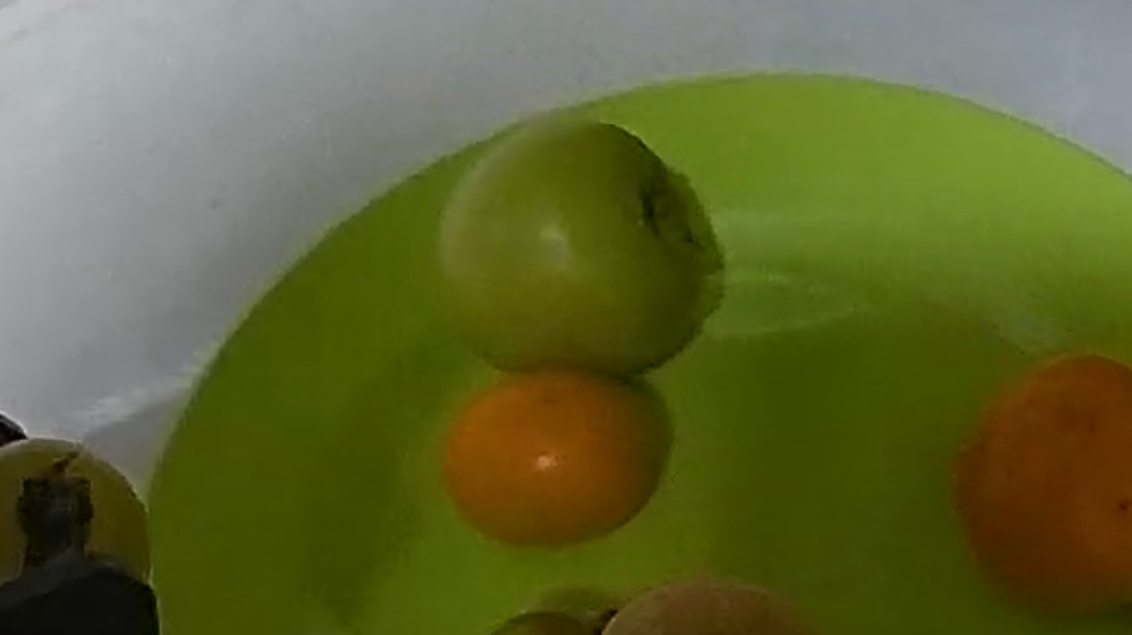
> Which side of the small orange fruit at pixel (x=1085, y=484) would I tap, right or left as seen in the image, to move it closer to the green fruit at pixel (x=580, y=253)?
Right.
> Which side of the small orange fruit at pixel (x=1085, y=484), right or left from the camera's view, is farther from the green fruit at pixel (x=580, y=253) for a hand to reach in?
Right.
